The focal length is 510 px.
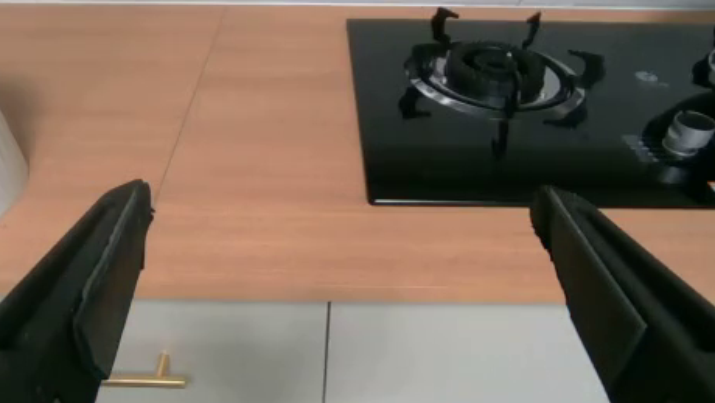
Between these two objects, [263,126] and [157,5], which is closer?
[263,126]

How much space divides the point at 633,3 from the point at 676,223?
0.612 m

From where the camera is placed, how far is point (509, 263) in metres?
0.442

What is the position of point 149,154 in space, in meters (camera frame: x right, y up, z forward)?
(-0.212, 0.048, 0.497)

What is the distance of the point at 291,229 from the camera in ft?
1.450

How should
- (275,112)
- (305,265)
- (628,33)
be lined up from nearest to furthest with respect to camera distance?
(305,265), (275,112), (628,33)

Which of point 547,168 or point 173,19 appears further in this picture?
point 173,19

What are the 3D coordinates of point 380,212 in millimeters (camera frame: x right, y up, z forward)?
(19, -10, 469)

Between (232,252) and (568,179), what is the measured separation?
332 millimetres

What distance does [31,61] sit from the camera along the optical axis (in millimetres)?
612

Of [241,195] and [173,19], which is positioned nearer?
[241,195]

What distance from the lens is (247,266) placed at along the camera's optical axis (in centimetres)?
41.0

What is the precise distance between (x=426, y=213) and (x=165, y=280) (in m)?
0.236

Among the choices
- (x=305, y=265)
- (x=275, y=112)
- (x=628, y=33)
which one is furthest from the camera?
(x=628, y=33)

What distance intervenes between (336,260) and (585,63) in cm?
47.4

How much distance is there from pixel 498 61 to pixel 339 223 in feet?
1.117

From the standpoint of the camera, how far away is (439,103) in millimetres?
602

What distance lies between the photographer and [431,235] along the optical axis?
455 mm

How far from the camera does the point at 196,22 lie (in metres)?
0.722

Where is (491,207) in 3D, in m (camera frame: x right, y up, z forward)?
(0.123, -0.006, 0.486)

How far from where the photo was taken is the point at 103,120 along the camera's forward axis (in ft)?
1.746

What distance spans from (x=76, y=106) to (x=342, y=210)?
13.25 inches

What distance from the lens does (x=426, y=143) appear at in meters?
0.543
